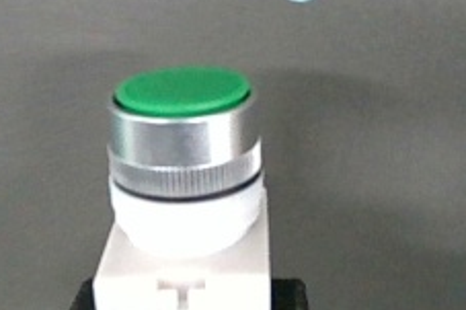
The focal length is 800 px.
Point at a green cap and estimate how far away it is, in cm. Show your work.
Position in the image: (193, 91)
Opposite edges: (115, 92), (249, 92)
Apparent size = 249 - 115 = 134 px
Actual size ≈ 2.5 cm
Depth = focal length · actual size / apparent size = 800 · 2.5 / 134 = 14.9 cm
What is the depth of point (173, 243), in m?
0.143
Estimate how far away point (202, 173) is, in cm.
14.1
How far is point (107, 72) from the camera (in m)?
0.201
